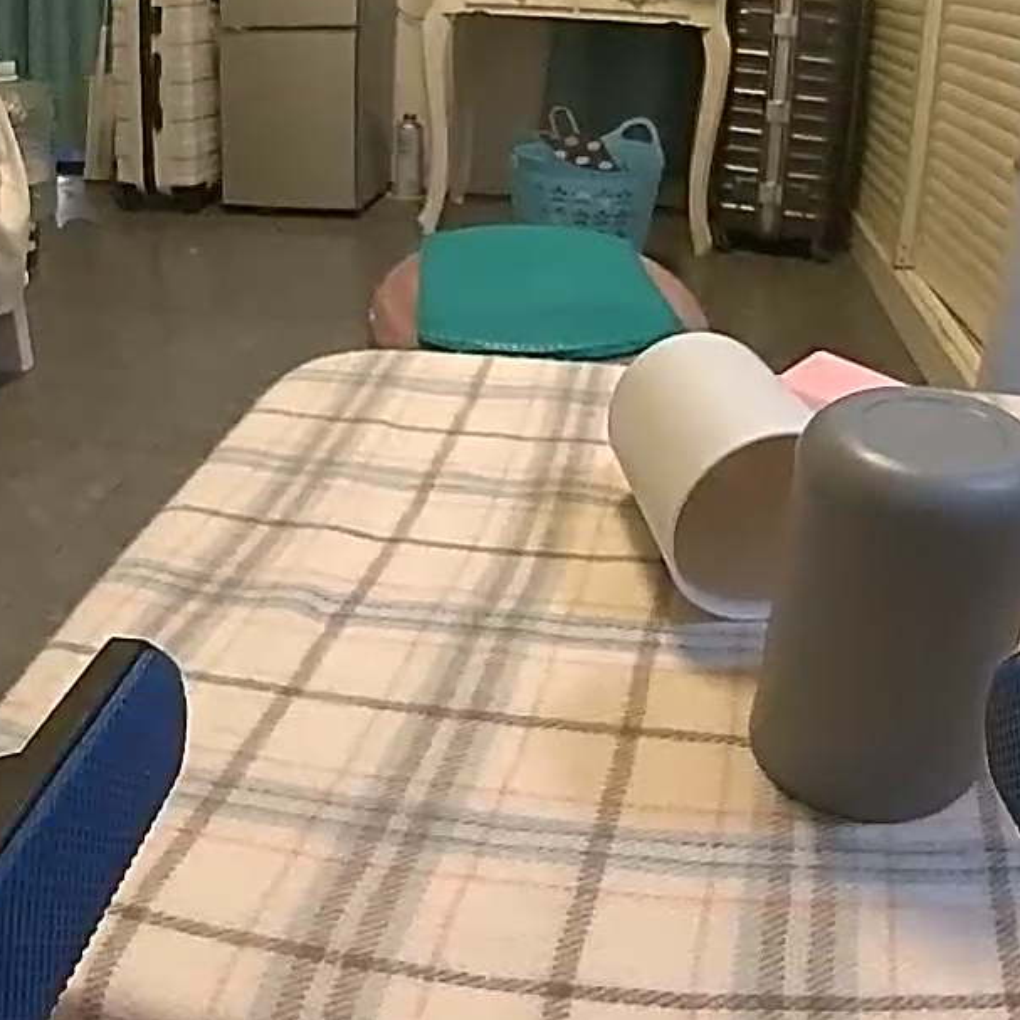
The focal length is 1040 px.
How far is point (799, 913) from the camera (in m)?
0.22
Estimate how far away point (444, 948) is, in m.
0.21
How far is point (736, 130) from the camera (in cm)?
253.5
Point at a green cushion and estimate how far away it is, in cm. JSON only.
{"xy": [503, 286], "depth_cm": 79.2}
